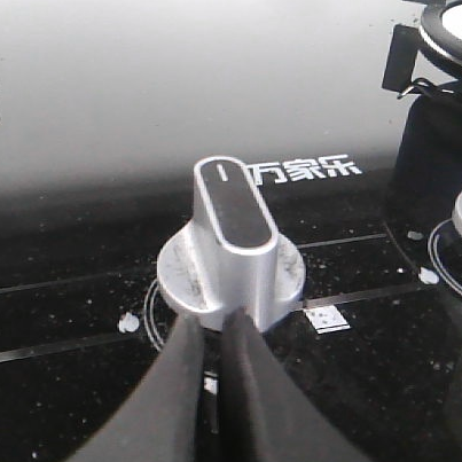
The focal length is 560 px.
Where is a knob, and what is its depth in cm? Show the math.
Location: (229, 260)
Opposite edges: (208, 327), (261, 196)
Size in pixels = √((261 - 208)² + (327 - 196)²) = 141 px
True size ≈ 3.6 cm
Distance = focal length · true size / size in pixels = 560 · 3.6 / 141 = 14.3 cm
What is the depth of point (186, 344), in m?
0.090
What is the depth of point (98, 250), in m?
0.195
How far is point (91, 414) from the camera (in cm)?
14.1
